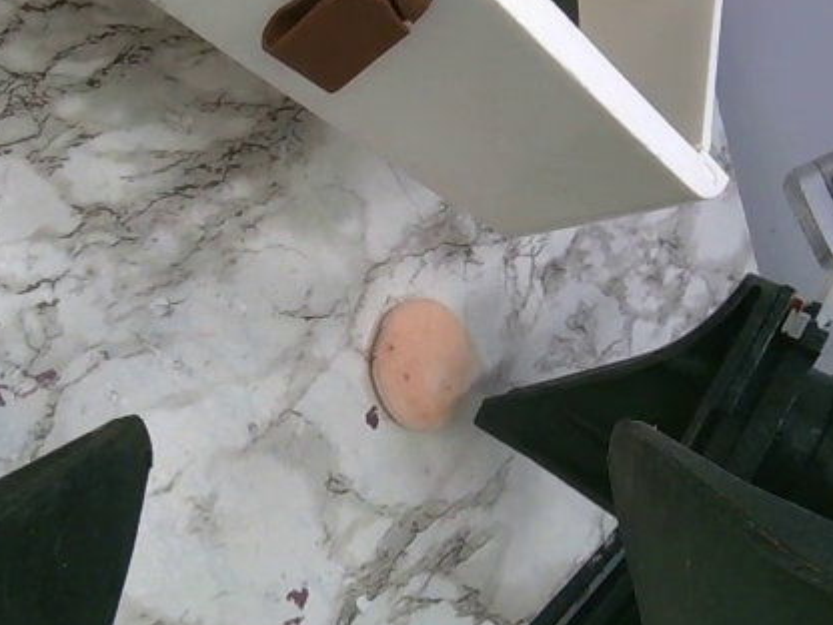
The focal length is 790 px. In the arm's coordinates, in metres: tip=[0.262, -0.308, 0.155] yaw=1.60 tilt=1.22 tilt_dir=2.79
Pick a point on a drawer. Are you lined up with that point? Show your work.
Drawer: at (537, 119)
Spot straight below the gripper: (72, 456)
Error right in the image ~ 0.061 m
Error up in the image ~ 0.087 m
Image right, in the arm's axes = (cos(yaw), sin(yaw)) = (cos(1.60), sin(1.60)) = (-0.029, 1.000)
Image up, in the arm's axes = (-sin(yaw), cos(yaw)) = (-1.000, -0.029)
Move = error right * image right + error up * image up = 0.061 * (-0.029, 1.000) + 0.087 * (-1.000, -0.029) = (-0.089, 0.058) m
New position = tip + move = (0.262, -0.308) + (-0.089, 0.058) = (0.173, -0.250) m
Length of the move = sqrt((-0.089)**2 + 0.058**2) = 0.106 m
Lined up (within 0.02 m)? 0.106 >= 0.02, so no
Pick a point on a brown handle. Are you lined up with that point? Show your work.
Brown handle: at (329, 33)
Spot straight below the gripper: (72, 456)
Error right in the image ~ 0.001 m
Error up in the image ~ 0.093 m
Image right, in the arm's axes = (cos(yaw), sin(yaw)) = (cos(1.60), sin(1.60)) = (-0.029, 1.000)
Image up, in the arm's axes = (-sin(yaw), cos(yaw)) = (-1.000, -0.029)
Move = error right * image right + error up * image up = 0.001 * (-0.029, 1.000) + 0.093 * (-1.000, -0.029) = (-0.093, -0.002) m
New position = tip + move = (0.262, -0.308) + (-0.093, -0.002) = (0.169, -0.310) m
Length of the move = sqrt((-0.093)**2 + (-0.002)**2) = 0.093 m
Lined up (within 0.02 m)? 0.093 >= 0.02, so no
